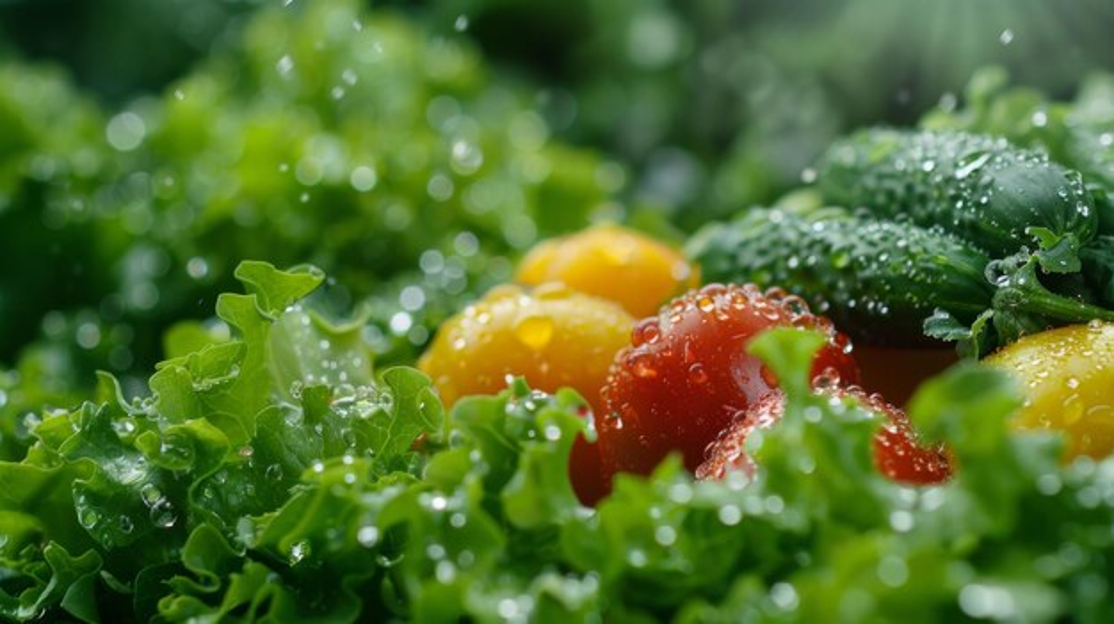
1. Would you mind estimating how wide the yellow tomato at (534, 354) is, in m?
0.039 m wide.
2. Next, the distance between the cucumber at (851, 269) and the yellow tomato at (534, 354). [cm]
They're about 7.7 cm apart.
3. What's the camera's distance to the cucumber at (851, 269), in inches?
The camera is 19.3 in from the cucumber at (851, 269).
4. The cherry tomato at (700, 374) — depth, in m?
0.453 m.
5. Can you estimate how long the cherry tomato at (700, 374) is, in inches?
About 2.1 in, I think.
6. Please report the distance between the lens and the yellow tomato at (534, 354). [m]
Somewhere near 0.493 m.
